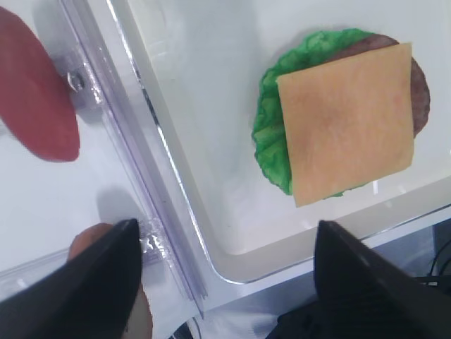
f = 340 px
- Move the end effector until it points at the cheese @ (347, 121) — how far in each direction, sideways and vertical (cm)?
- Correction is 7.4 centimetres right and 1.1 centimetres up.
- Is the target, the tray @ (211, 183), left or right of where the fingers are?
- Left, I think.
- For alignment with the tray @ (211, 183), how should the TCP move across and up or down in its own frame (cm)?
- You'd move 1.1 centimetres left and 4.9 centimetres down.
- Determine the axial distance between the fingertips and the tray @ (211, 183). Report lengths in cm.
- Roughly 13.8 centimetres ahead of the tips.
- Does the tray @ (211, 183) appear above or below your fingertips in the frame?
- In the frame, the tray @ (211, 183) is above the fingertips.
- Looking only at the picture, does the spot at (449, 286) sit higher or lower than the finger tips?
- In the picture, the spot at (449, 286) appears lower than the finger tips.
